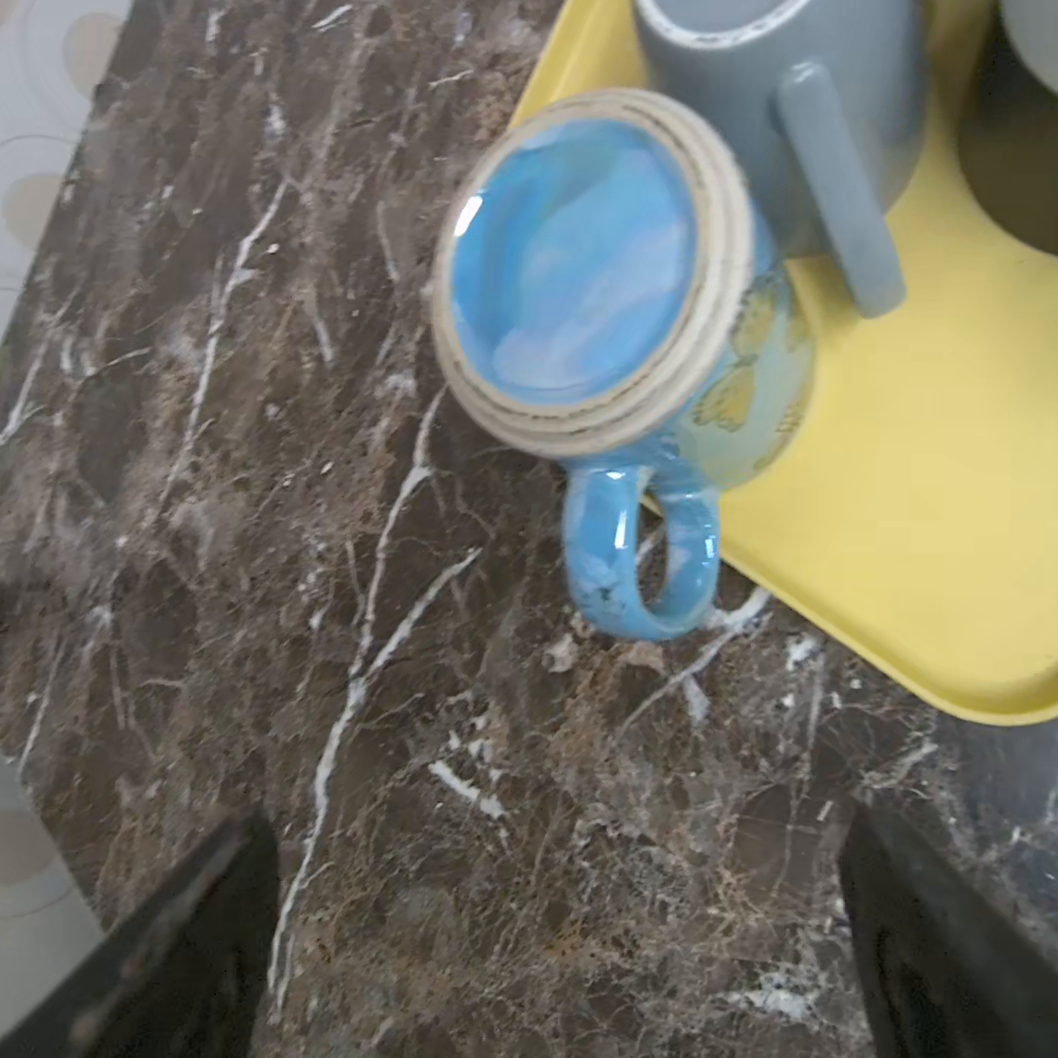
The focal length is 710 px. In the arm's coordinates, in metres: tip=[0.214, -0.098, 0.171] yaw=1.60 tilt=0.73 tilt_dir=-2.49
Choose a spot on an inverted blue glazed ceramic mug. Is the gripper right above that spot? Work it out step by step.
Inverted blue glazed ceramic mug: pixel (576, 267)
Spot straight below the gripper: (786, 652)
Error right in the image ≈ -0.022 m
Error up in the image ≈ 0.095 m
Image right, in the arm's axes = (cos(yaw), sin(yaw)) = (cos(1.60), sin(1.60)) = (-0.029, 1.000)
Image up, in the arm's axes = (-sin(yaw), cos(yaw)) = (-1.000, -0.029)
Move = error right × image right + error up × image up = -0.022 × (-0.029, 1.000) + 0.095 × (-1.000, -0.029) = (-0.094, -0.025) m
Target = tip + move = (0.214, -0.098) + (-0.094, -0.025) = (0.120, -0.123) m
Length of the move = √((-0.094)² + (-0.025)²) = 0.097 m
Lined up (within 0.02 m)? 0.097 ≥ 0.02, so no
